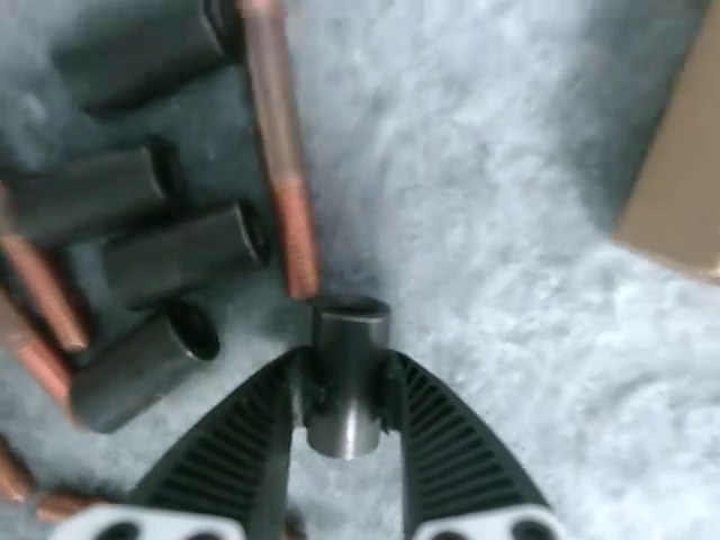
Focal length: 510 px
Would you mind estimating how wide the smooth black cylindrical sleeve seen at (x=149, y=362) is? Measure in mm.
16 millimeters
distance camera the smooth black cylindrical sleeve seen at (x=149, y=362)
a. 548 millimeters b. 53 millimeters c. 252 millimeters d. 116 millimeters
d
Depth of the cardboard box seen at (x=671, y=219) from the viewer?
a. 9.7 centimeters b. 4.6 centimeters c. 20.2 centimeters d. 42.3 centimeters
a
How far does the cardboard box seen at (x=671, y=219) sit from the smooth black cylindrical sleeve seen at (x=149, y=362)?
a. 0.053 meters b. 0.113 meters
b
